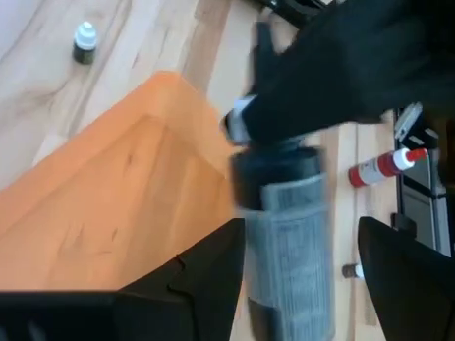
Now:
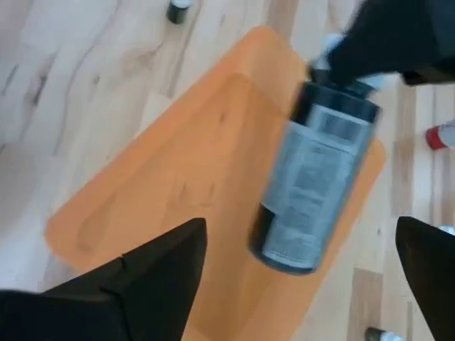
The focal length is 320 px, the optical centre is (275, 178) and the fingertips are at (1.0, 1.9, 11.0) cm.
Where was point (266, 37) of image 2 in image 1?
[174, 83]
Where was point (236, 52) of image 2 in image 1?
[140, 95]
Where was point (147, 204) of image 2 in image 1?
[33, 254]
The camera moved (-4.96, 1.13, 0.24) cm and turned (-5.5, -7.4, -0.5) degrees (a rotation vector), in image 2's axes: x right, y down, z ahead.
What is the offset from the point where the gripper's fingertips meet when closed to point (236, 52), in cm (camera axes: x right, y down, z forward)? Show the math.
Same point in image 1: (140, 95)
Lens distortion: small
With the camera's turn undone = (140, 95) rotated by (5.5, 7.4, 0.5) degrees = (184, 65)
Parallax in x = 184 - 236 = -52 px
Pixels from centre = 184 - 275 = -91 px
Depth = (focal length · move right - pixels from centre · move ahead) / parallax = (320 · (-4.96) - (-91) · 0.24) / (-52) = (-1587.2 - (-21.84)) / (-52) = -1565.36 / (-52) = 30.1 cm
Right of the camera = (x - centre x) · depth / focal length = (236 - 275) · 30.1 / 320 = -3.7 cm
Down from the camera = (y - centre y) · depth / focal length = (52 - 178) · 30.1 / 320 = -11.9 cm
From the fingertips = (right, down, depth) - fingertips = (-3.7, -11.9, 30.1) - (1.0, 1.9, 11.0) = (-4.7, -13.8, 19.1) cm
Between the fingers? no
